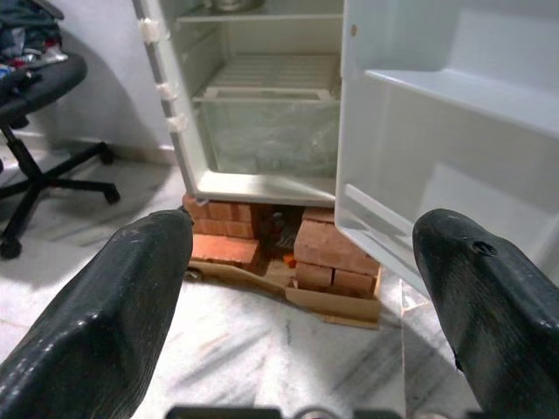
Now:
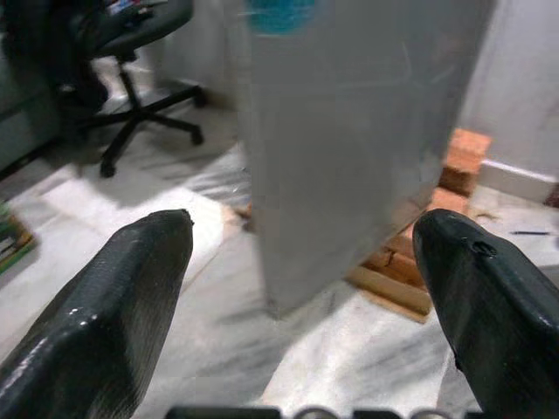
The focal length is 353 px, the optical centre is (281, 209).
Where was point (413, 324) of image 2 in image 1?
[367, 333]
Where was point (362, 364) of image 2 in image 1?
[332, 385]
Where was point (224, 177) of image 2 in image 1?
hidden
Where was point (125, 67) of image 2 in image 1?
[15, 134]
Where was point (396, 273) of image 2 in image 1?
[341, 289]
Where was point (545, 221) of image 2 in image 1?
hidden
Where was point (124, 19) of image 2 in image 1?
[9, 85]
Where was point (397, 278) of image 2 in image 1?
[344, 293]
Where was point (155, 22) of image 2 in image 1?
[45, 85]
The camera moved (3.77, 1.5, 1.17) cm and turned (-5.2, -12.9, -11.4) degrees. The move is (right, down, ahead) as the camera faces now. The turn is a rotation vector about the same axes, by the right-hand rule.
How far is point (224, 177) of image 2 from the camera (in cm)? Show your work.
In image 1: hidden, so can't triangulate
Depth by eye ≈ 123.2 cm
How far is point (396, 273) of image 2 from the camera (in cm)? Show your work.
In image 1: (341, 289)
Lens distortion: small
Corrected for the turn = (341, 289) rotated by (5.2, 12.9, 11.4) degrees = (410, 279)
Parallax in x = 410 - 396 = 14 px
Pixels from centre = 410 - 281 = 129 px
Depth = (focal length · move right - pixels from centre · move ahead) / parallax = (353 · 3.77 - 129 · 1.17) / 14 = (1330.81 - 150.93) / 14 = 1179.88 / 14 = 84.3 cm
